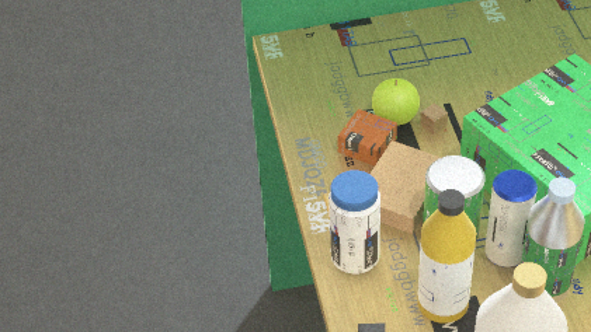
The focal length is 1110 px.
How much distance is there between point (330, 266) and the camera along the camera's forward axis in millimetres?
1432

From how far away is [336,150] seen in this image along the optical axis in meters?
1.573

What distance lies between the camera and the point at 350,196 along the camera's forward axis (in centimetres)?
133.0

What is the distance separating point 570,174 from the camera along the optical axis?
1.389 metres

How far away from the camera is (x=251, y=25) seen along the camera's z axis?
5.728 ft

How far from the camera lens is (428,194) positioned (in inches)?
54.55

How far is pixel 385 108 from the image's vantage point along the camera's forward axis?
1.563 m

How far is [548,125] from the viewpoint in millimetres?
1449
